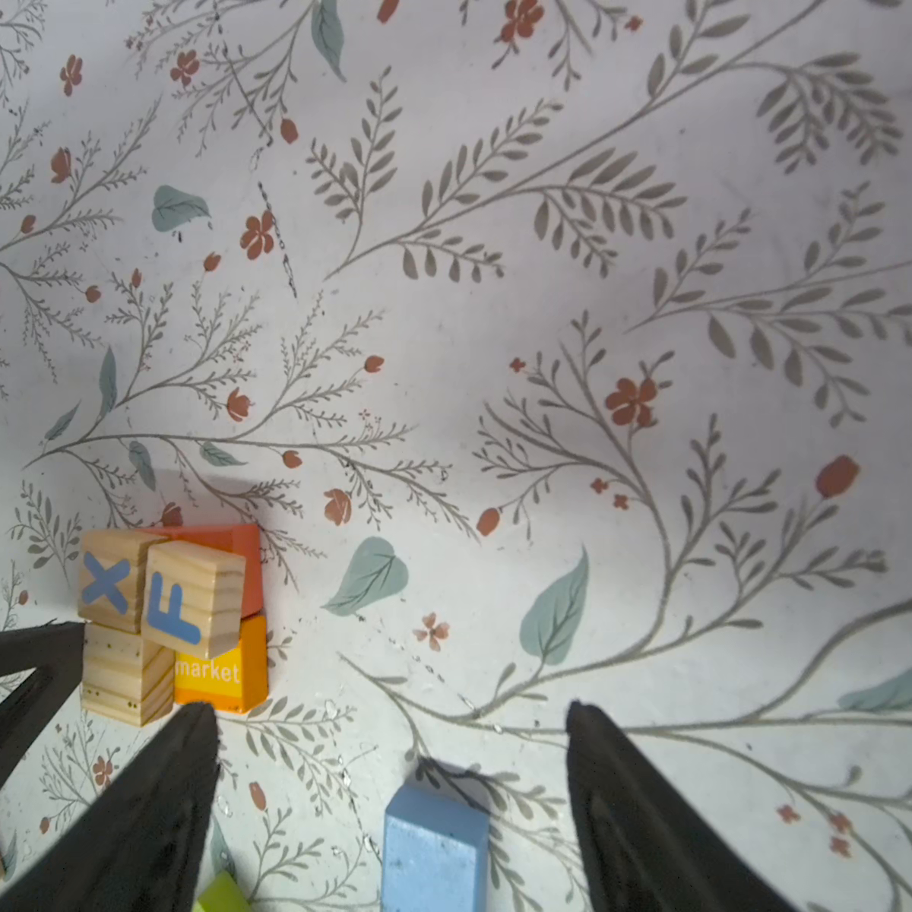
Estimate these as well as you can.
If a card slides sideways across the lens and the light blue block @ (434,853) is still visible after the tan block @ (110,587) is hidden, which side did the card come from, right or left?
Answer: left
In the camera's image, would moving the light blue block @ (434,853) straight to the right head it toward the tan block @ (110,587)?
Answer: no
